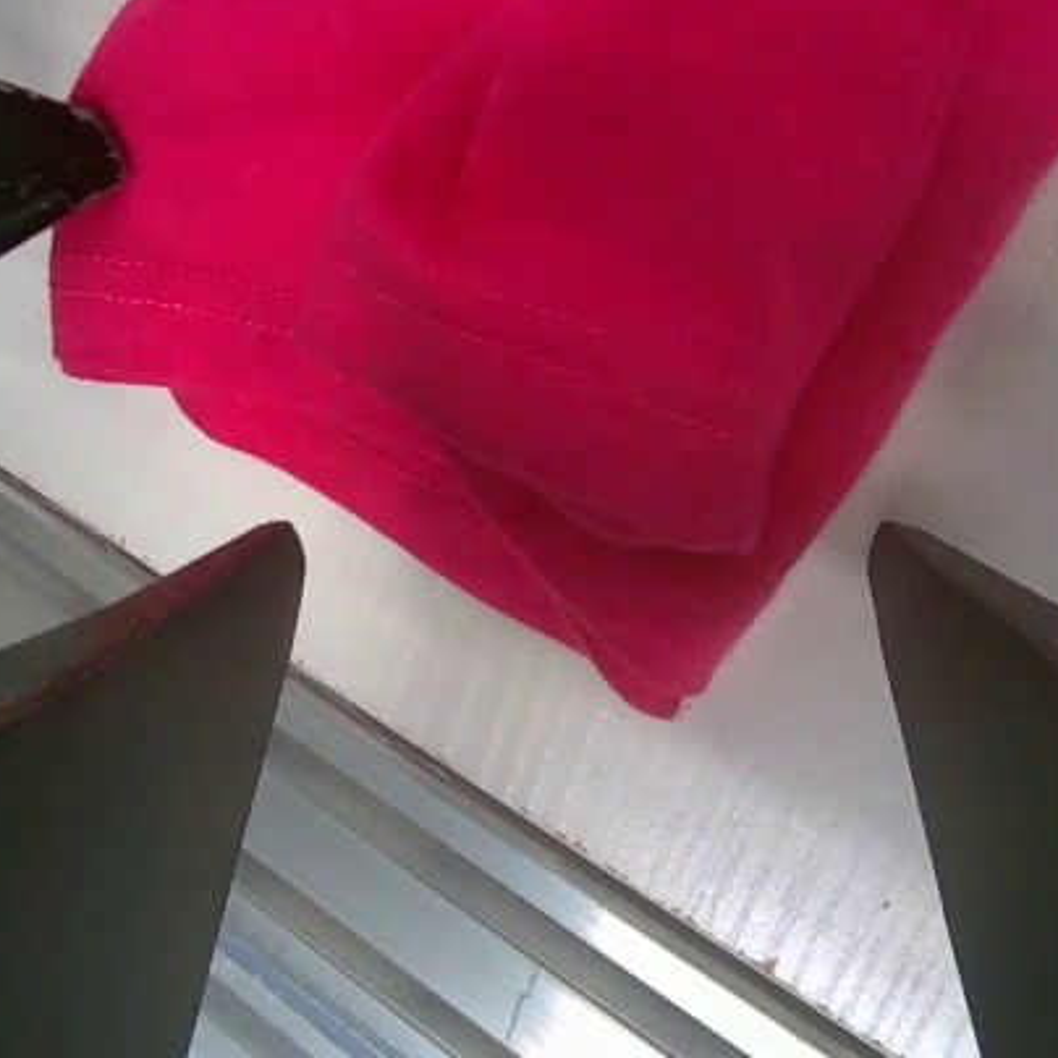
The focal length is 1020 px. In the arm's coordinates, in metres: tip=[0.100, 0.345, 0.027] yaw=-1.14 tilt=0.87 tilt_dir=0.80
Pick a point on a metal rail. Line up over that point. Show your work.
Metal rail: at (459, 904)
Where the gripper would land: (597, 542)
Error right in the picture ≈ -0.035 m
Error up in the picture ≈ -0.074 m
Picture right, in the arm's axes = (cos(yaw), sin(yaw)) = (cos(-1.14), sin(-1.14)) = (0.418, -0.909)
Picture up, in the arm's axes = (-sin(yaw), cos(yaw)) = (0.909, 0.418)
Move = error right × picture right + error up × picture up = -0.035 × (0.418, -0.909) + (-0.074) × (0.909, 0.418) = (-0.082, 0.001) m
New position = tip + move = (0.100, 0.345) + (-0.082, 0.001) = (0.018, 0.346) m
Length of the move = √((-0.082)² + 0.001²) = 0.082 m
Lined up to begin with (within 0.02 m)? 0.082 ≥ 0.02, so no
